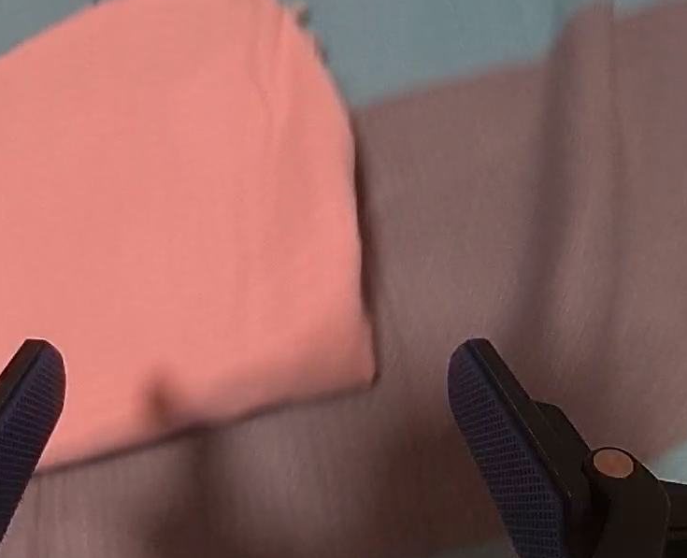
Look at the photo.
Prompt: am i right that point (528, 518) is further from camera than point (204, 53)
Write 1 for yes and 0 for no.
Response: 0

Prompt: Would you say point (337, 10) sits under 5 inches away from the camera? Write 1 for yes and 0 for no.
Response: 0

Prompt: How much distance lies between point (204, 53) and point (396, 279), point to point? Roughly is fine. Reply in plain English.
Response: Looks like 5 inches.

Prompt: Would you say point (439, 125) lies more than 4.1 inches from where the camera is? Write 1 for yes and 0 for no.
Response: 1

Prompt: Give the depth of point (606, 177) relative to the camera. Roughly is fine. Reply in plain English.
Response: It's about 7 inches away.

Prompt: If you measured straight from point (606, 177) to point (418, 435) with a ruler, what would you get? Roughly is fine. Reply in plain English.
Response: About 4 inches apart.

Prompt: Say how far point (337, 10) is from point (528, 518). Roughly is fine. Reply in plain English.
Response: ~9 inches

